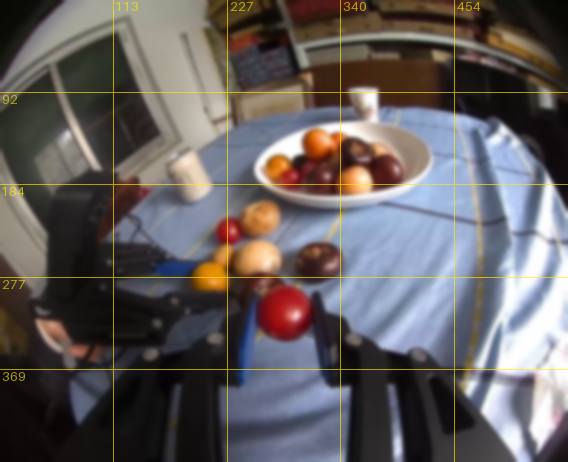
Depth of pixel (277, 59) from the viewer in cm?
114.4 cm

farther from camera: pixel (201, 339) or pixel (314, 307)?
pixel (314, 307)

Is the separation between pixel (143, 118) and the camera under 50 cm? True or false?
false

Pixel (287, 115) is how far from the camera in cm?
63.2 cm

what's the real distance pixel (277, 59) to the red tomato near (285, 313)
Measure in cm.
168.8 cm

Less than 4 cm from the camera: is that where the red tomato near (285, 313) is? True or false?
false

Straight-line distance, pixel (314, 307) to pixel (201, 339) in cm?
5.9 cm

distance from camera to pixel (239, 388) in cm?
13.4 cm

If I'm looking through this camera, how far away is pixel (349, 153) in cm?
22.1 cm

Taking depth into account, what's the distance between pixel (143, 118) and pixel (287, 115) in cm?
113.4 cm

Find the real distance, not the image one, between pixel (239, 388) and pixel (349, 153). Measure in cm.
24.8 cm

